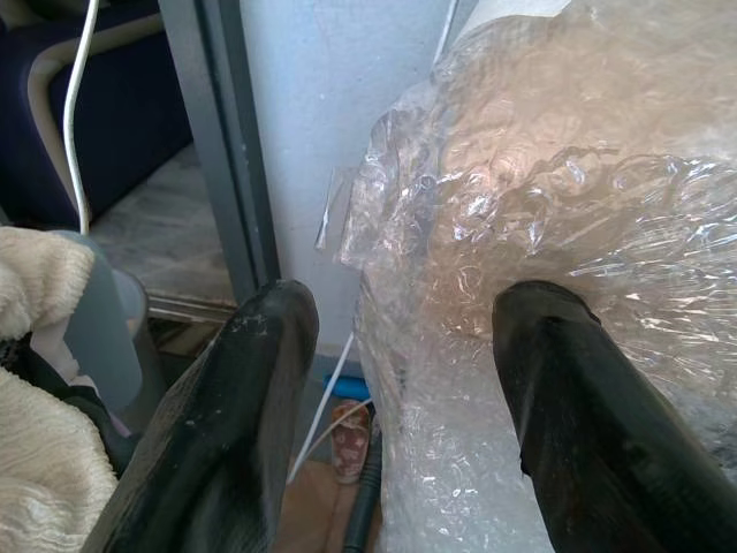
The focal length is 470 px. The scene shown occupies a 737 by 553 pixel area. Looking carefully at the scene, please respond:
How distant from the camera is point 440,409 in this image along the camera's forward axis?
5.36 inches

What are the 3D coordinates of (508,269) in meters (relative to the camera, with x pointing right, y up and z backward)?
(0.028, 0.001, -0.095)

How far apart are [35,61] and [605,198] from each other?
130.9 cm

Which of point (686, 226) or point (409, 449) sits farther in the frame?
point (409, 449)

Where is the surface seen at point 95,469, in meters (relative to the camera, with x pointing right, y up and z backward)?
(-0.127, -0.089, -0.212)

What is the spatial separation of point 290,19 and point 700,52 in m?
0.585

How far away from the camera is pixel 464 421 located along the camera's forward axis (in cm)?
13.5

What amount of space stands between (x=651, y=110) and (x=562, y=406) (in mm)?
57

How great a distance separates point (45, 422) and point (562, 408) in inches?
9.43

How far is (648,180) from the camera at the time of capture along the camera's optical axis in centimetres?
8.3

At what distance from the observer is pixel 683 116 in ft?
0.273

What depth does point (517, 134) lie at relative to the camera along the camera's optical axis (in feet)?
0.295

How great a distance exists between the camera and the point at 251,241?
76.7 centimetres

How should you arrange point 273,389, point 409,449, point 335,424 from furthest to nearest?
point 335,424 > point 409,449 > point 273,389

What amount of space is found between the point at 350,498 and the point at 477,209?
866 millimetres

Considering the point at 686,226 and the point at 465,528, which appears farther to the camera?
the point at 465,528

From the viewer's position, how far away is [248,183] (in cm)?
69.9

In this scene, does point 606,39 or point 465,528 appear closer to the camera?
point 606,39

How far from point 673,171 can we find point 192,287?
113.5 cm

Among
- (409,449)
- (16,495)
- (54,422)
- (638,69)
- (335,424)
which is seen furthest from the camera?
(335,424)

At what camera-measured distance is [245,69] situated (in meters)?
0.619

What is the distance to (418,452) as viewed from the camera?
0.153 metres

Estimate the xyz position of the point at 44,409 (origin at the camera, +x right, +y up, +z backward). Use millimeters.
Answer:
(-157, -64, -221)
